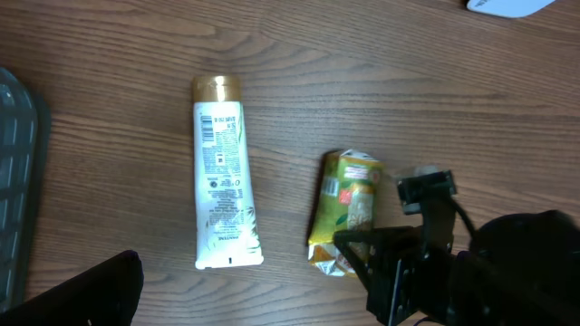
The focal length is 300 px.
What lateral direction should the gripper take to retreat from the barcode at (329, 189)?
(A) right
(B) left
(B)
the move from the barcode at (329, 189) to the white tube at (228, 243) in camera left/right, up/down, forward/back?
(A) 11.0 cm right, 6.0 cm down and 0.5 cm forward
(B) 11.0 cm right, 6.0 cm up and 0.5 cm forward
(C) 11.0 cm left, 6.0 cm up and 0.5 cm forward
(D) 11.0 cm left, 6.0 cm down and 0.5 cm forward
(D)
